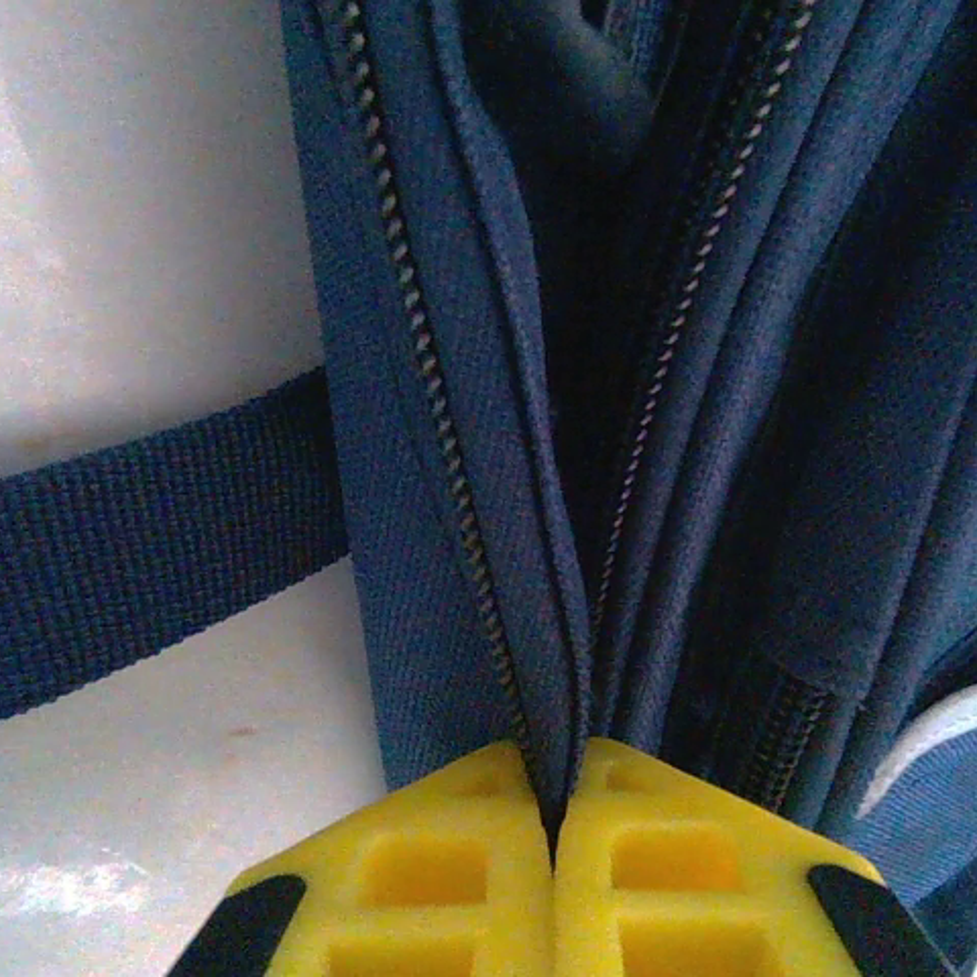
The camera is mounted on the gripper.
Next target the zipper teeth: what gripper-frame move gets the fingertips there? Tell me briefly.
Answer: It's 0.7 cm to the left, 2.8 cm up and 0.4 cm back.
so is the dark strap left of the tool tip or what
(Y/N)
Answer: Y
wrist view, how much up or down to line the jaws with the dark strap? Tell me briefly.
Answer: 3.0 cm up.
